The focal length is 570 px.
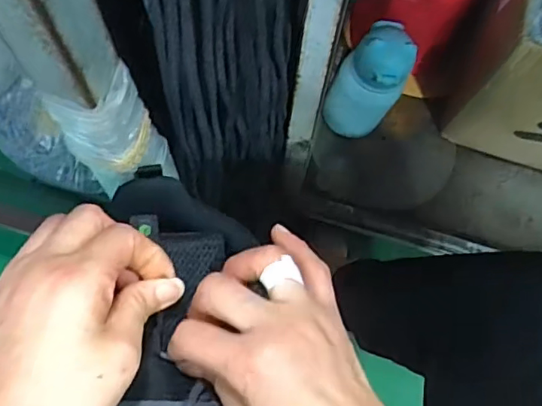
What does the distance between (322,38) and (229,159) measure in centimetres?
12.7

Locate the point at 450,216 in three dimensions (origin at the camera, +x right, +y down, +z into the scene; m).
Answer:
(0.249, 0.019, 0.787)

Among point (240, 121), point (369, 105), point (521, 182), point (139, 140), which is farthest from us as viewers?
point (521, 182)

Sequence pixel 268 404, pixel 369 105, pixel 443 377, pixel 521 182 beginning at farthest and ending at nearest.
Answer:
pixel 521 182 > pixel 369 105 > pixel 443 377 > pixel 268 404

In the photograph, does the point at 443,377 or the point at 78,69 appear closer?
the point at 78,69

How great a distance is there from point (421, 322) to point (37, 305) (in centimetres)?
38.3

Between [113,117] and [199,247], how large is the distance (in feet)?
0.305

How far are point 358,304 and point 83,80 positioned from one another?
460 mm

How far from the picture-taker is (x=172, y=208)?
35.2cm

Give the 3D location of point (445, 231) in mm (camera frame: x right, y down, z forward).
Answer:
(242, 39, 787)

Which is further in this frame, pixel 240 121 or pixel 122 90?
pixel 240 121

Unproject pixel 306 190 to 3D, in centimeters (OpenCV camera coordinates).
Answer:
(4.8, -1.7, 76.1)

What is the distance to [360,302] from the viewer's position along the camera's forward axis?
63.1cm

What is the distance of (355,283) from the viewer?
2.123 feet

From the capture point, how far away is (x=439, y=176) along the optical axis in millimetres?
785

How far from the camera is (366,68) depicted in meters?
0.639

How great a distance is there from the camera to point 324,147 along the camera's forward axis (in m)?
0.769

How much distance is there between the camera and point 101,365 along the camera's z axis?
0.787 ft

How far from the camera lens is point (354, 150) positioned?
0.776 meters

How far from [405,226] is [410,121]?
0.148 meters

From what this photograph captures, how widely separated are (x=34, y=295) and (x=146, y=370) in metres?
0.092

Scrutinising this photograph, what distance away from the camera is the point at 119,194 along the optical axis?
0.350m
